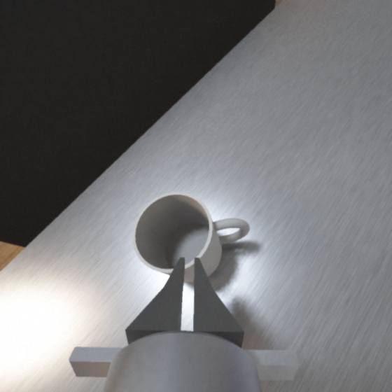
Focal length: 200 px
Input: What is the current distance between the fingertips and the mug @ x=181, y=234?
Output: Around 12.9 centimetres to the mug @ x=181, y=234.
